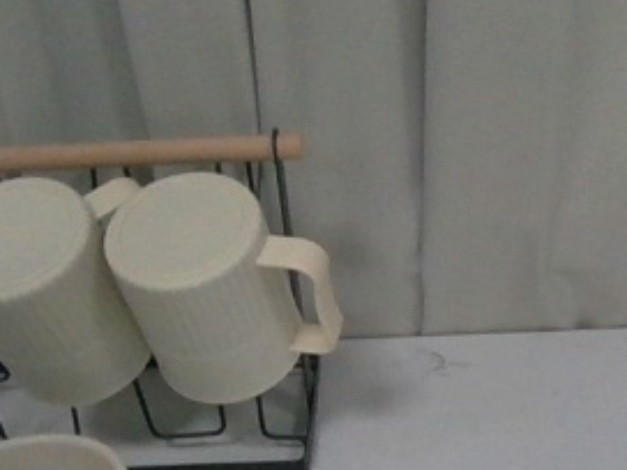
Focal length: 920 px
<question>What's the minimum gripper opening that fits around the cup at pixel (x=197, y=256)? Spell it out.</question>
<answer>nine centimetres</answer>
